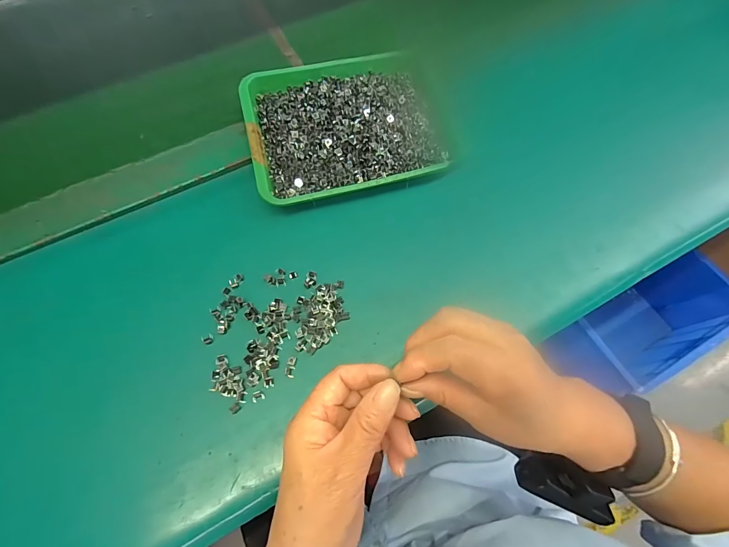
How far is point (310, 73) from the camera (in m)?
0.363
